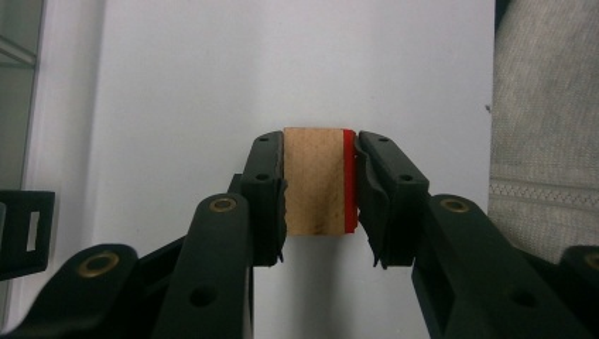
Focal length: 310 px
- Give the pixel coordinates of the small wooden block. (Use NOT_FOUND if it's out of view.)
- <315, 182>
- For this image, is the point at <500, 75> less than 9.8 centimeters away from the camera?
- no
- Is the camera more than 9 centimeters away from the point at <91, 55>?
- yes
